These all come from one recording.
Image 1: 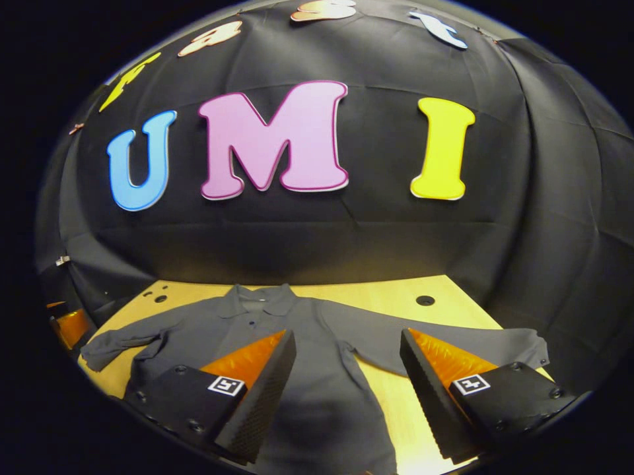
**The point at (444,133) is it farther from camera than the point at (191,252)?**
Nope

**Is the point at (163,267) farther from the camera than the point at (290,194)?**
Yep

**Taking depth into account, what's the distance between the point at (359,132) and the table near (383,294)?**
47.1 cm

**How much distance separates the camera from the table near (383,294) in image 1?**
54.4 cm

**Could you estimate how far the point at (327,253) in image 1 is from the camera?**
55.5 cm

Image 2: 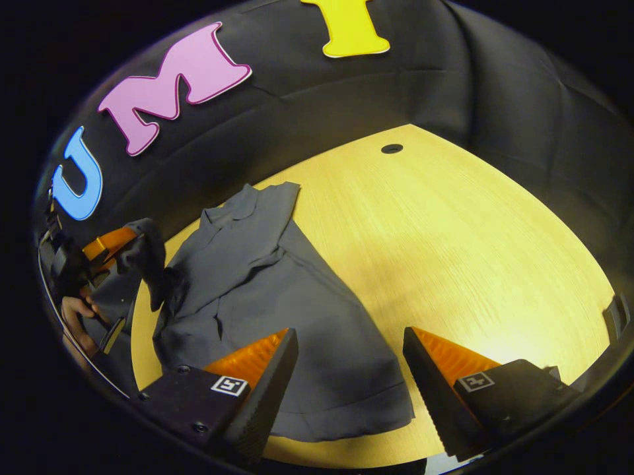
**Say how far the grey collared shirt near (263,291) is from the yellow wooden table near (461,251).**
30.0 cm

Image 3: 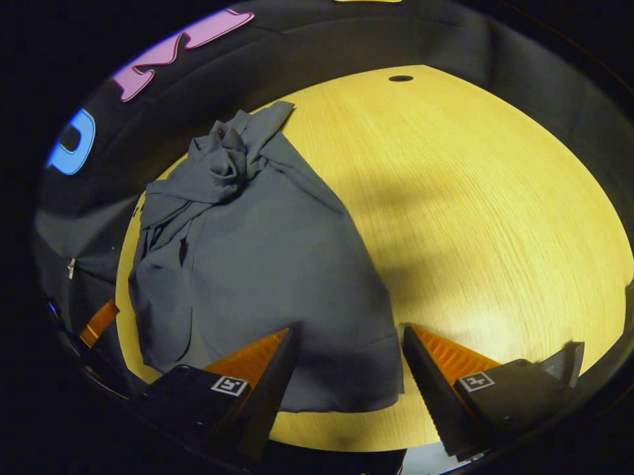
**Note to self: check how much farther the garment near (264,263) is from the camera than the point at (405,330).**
7.8 cm

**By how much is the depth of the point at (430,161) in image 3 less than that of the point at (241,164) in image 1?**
23.8 cm

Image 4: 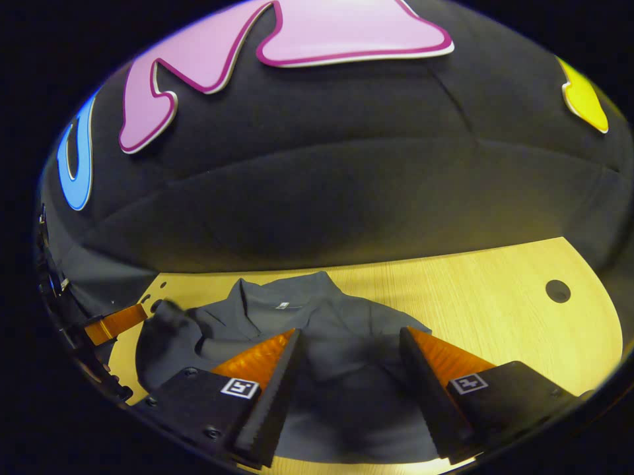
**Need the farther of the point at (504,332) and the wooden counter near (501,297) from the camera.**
The wooden counter near (501,297)

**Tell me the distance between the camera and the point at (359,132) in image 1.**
40.2 cm

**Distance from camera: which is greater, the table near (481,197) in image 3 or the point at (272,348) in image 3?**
The table near (481,197) in image 3

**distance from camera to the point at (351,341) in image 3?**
14.4 cm

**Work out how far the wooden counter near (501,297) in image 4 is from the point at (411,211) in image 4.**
21.1 cm

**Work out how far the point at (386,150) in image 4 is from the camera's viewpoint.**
17.4 cm

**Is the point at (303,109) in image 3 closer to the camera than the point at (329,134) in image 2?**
Yep

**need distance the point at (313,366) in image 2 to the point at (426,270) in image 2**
19.4 cm

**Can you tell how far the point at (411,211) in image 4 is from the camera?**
23.6 cm

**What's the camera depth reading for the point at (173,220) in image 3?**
35.2 cm

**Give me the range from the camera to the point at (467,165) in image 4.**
16.9 cm

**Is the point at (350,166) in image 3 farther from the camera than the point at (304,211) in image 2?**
Nope

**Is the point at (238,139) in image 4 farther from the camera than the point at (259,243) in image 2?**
Nope

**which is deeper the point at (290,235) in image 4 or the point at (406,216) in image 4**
The point at (290,235) in image 4

